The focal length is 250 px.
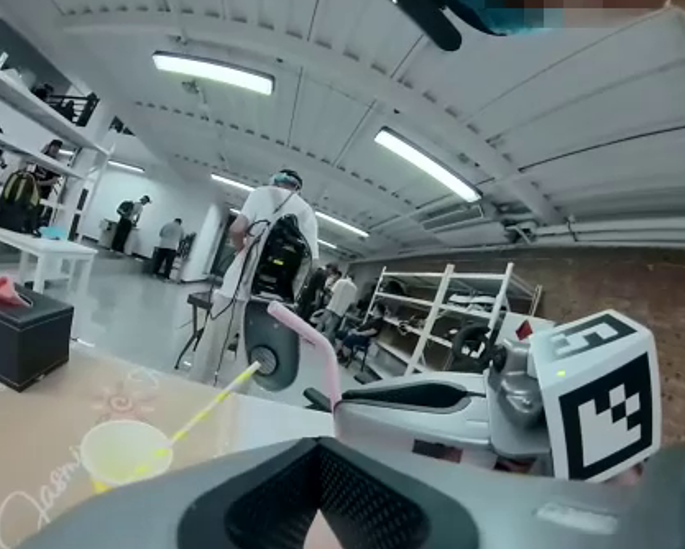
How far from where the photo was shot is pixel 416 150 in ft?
7.339

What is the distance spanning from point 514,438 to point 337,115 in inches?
126.21

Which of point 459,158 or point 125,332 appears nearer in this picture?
point 125,332

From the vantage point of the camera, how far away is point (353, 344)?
4.010 m

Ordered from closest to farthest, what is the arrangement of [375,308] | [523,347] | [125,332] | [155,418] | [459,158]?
[523,347]
[155,418]
[125,332]
[459,158]
[375,308]

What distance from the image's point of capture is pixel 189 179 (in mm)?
4697

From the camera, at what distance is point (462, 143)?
6.995ft

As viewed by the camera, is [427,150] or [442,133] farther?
[427,150]

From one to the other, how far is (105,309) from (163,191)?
355.1 centimetres

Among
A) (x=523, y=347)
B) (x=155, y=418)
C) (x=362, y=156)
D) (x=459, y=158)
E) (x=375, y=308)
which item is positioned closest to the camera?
(x=523, y=347)

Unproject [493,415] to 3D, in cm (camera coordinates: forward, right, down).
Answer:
(12.0, 9.0, 7.7)

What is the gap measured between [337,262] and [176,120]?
4013 mm

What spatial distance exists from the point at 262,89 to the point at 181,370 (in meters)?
2.569

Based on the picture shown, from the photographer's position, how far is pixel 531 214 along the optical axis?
2.676m

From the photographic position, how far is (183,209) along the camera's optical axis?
15.465 feet

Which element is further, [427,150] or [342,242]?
[342,242]

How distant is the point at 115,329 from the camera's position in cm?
178.8

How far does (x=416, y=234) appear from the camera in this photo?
4.769 meters

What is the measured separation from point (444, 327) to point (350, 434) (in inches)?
146.80

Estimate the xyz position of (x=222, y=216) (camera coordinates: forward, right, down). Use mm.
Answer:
(5014, -2544, -1335)

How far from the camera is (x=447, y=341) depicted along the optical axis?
288.0 centimetres

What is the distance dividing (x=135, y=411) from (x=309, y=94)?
304.8 centimetres

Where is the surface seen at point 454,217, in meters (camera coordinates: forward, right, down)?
(3.453, 1.570, -0.822)
